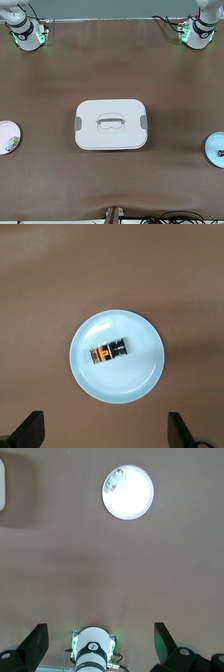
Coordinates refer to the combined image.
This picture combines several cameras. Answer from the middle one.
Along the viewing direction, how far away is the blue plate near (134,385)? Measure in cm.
43.0 cm
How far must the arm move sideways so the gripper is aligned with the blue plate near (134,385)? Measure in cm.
Right by 4.0 cm
